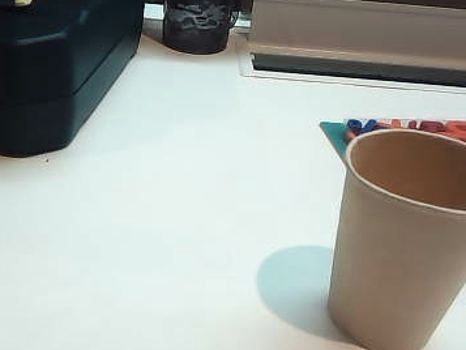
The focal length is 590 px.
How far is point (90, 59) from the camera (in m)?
0.450
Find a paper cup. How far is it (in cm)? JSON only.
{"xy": [394, 272], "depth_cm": 26.7}
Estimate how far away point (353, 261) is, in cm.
28.3
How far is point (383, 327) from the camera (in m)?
0.287
